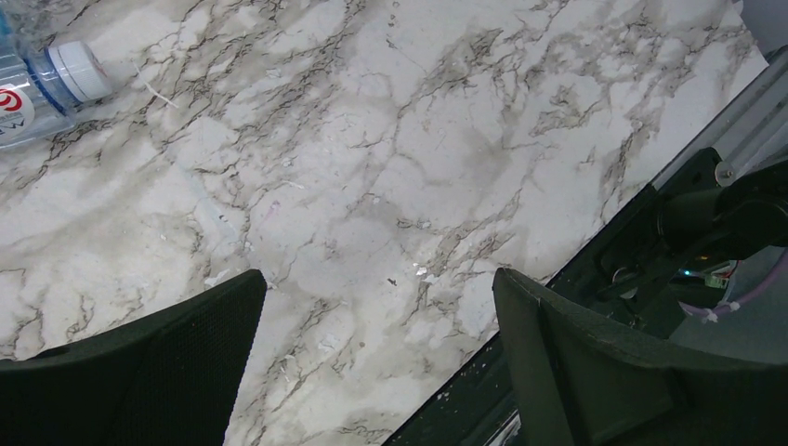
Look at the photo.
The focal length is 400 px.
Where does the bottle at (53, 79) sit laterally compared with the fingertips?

Left by 0.186 metres

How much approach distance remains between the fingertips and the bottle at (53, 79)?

0.129 metres

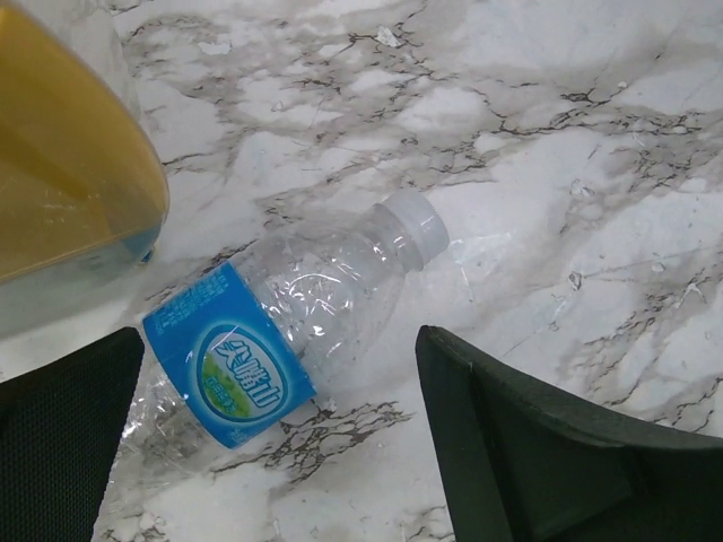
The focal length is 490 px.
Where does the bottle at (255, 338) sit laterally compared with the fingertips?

Left by 0.008 metres

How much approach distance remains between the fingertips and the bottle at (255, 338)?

0.010 metres

